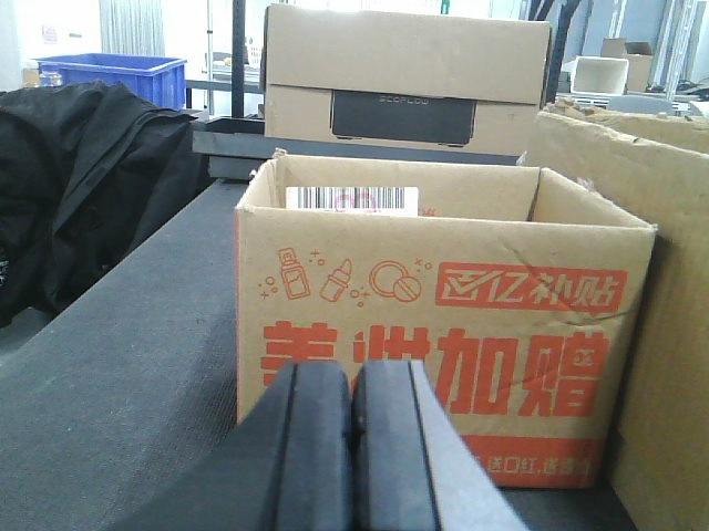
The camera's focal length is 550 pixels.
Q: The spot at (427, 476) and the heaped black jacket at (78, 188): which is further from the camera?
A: heaped black jacket at (78, 188)
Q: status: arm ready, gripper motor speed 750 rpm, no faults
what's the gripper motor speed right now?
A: 750 rpm
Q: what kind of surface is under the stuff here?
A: it's a flat, dark grey surface.
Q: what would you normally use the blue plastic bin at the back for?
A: storing or carrying things
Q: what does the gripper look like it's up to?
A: it seems to be reaching towards an open cardboard box, maybe to handle it or something in it.
